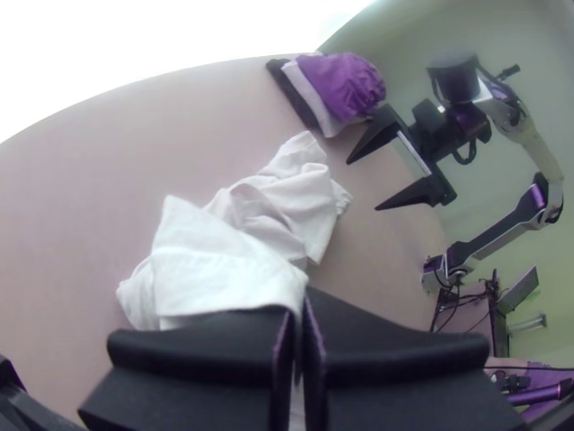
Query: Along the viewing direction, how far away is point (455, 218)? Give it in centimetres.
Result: 175.2 centimetres.
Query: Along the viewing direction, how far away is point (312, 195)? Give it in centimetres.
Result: 36.4 centimetres.
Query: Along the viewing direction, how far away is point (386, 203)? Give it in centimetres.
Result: 33.5 centimetres.
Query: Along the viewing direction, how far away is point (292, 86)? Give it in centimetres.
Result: 52.0 centimetres.
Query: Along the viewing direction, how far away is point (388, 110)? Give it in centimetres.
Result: 34.0 centimetres.
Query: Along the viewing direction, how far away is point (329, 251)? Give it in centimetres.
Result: 44.8 centimetres.
